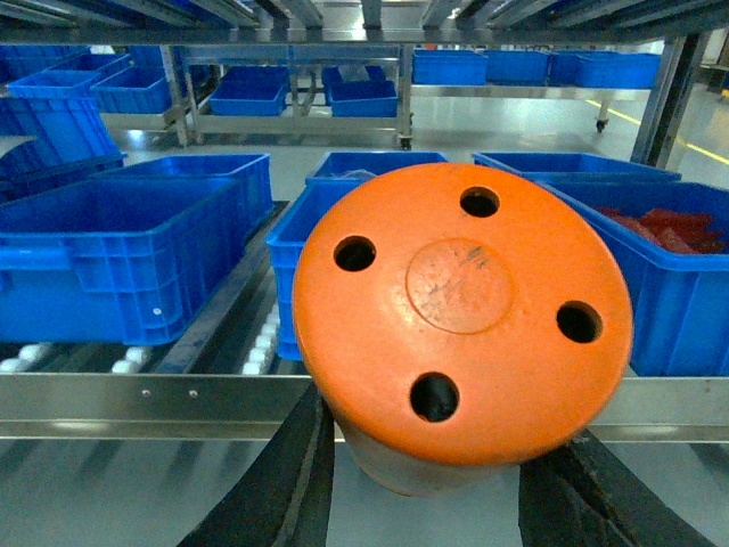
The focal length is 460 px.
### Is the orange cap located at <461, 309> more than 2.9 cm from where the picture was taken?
yes

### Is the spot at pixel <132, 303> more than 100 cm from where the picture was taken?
no

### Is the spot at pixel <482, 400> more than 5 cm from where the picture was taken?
yes

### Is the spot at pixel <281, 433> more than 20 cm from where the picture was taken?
no

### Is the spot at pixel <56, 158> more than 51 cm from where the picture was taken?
yes

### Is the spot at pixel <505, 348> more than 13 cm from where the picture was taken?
no

